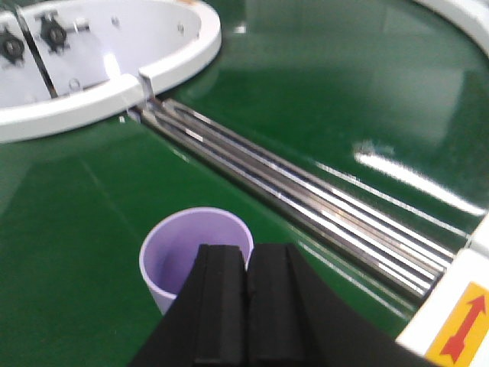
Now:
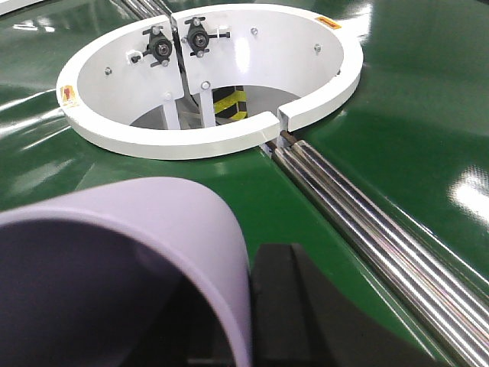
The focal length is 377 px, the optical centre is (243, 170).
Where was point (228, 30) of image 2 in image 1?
[86, 23]
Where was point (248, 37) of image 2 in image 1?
[110, 28]
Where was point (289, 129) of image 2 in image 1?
[155, 91]
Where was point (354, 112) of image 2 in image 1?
[219, 70]
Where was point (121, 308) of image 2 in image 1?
out of view
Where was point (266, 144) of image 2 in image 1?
[132, 109]
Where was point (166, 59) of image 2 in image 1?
[20, 58]
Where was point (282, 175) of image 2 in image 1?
[151, 133]
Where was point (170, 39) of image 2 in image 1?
[20, 36]
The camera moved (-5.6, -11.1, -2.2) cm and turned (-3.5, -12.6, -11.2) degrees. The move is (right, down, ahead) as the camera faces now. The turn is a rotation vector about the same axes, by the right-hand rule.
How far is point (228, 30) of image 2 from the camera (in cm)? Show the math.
In image 1: (86, 23)
Lens distortion: small
With the camera's turn undone = (86, 23) rotated by (3.5, 12.6, 11.2) degrees = (205, -14)
Parallax in y = -14 - 30 = -44 px
Pixels from centre = -14 - 170 = -184 px
Depth = (focal length * move down - pixels from centre * move ahead) / parallax = (377 * (-11.1) - (-184) * (-2.2)) / (-44) = (-4184.7 - 404.8) / (-44) = -4589.5 / (-44) = 104.3 cm
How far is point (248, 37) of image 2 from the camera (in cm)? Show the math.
In image 1: (110, 28)
Lens distortion: small
With the camera's turn undone = (110, 28) rotated by (3.5, 12.6, 11.2) degrees = (226, -7)
Parallax in y = -7 - 37 = -44 px
Pixels from centre = -7 - 170 = -177 px
Depth = (focal length * move down - pixels from centre * move ahead) / parallax = (377 * (-11.1) - (-177) * (-2.2)) / (-44) = (-4184.7 - 389.4) / (-44) = -4574.1 / (-44) = 104.0 cm
